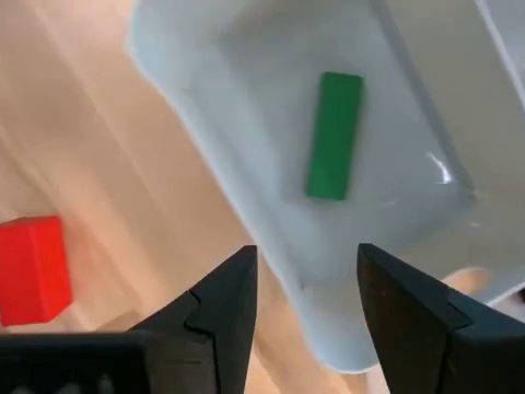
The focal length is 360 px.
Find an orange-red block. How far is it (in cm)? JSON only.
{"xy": [24, 244], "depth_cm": 20.5}
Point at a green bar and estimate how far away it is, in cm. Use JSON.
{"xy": [340, 85], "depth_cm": 21.3}
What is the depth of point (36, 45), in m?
0.22
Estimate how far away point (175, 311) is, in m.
0.07
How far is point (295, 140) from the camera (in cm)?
23.0
